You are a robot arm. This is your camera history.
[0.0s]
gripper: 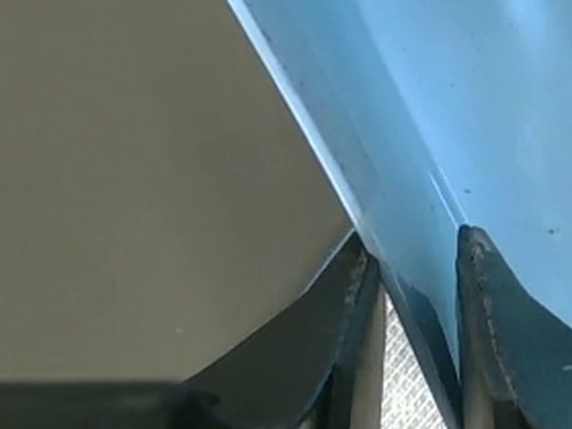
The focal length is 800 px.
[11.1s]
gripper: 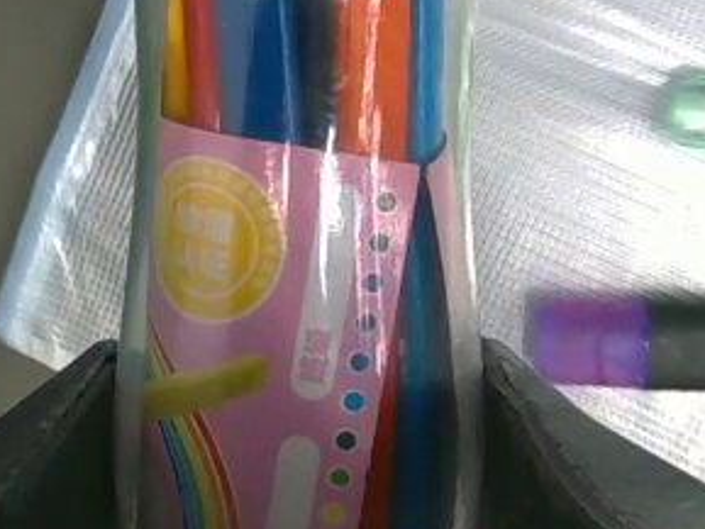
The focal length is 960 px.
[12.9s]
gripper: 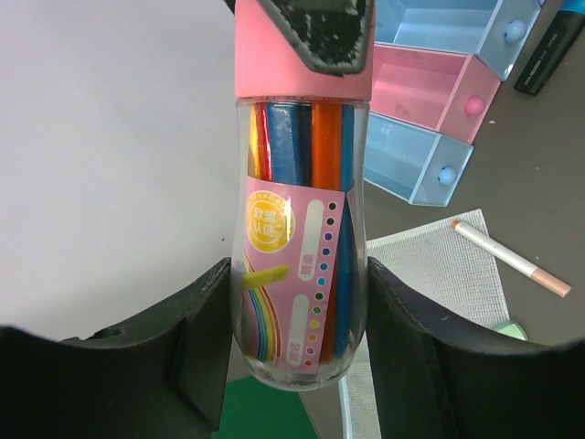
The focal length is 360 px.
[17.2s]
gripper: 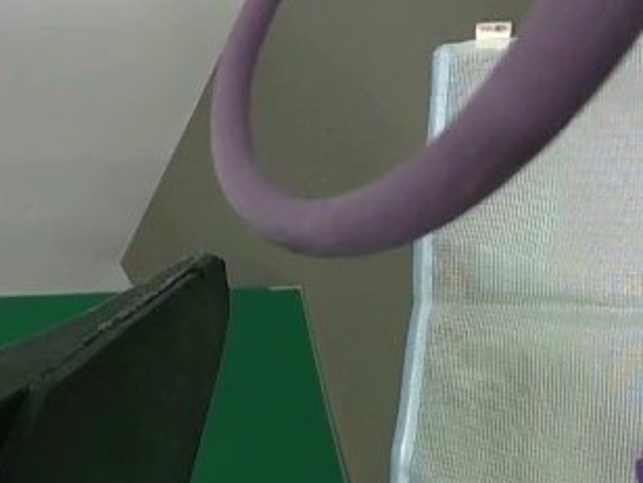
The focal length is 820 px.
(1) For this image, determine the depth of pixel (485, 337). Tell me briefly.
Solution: Estimated at 483 millimetres.
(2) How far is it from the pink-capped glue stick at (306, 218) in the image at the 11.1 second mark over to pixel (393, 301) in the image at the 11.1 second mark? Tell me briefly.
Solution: approx 14 millimetres
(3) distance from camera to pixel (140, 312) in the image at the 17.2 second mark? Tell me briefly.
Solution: 119 millimetres from the camera.
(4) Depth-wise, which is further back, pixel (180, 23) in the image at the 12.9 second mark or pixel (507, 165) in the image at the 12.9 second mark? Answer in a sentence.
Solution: My answer is pixel (180, 23) in the image at the 12.9 second mark.
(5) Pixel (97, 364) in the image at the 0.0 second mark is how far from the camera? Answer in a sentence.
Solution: The camera is 238 millimetres from pixel (97, 364) in the image at the 0.0 second mark.
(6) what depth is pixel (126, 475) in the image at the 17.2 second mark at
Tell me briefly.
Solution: Looks like 115 millimetres.
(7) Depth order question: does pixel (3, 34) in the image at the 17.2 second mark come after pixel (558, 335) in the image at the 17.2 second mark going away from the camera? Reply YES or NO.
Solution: YES
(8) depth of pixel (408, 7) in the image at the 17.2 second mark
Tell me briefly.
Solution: 551 millimetres.
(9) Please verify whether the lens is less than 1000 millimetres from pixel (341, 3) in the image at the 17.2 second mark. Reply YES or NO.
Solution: YES
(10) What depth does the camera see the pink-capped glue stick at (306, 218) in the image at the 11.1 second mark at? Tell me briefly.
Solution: Looks like 102 millimetres.
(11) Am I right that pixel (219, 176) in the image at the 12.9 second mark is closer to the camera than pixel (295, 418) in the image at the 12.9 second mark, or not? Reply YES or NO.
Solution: NO
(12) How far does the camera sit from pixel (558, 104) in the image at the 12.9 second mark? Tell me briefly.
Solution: Depth: 339 millimetres.
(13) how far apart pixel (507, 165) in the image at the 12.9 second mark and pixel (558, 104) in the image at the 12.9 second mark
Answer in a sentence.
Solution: I'd say 69 millimetres.
